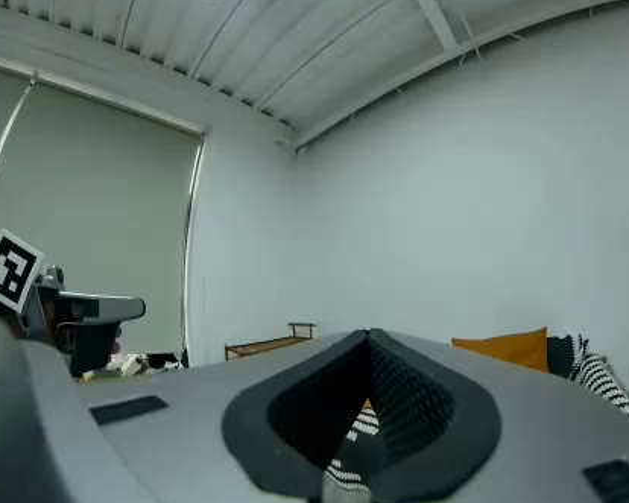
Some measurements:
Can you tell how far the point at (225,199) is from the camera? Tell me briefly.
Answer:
Close to 188 centimetres.
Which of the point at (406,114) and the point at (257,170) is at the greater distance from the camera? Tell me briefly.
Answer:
The point at (257,170), I'd say.
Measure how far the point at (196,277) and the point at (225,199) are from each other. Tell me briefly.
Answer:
Best guess: 65 centimetres.
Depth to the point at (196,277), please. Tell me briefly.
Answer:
Estimated at 166 centimetres.
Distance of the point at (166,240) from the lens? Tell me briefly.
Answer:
Estimated at 170 centimetres.
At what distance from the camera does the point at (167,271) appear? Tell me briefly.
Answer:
I'd say 169 centimetres.
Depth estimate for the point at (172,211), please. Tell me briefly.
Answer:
Its depth is about 175 centimetres.
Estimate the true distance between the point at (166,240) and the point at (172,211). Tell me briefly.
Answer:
Roughly 23 centimetres in a straight line.
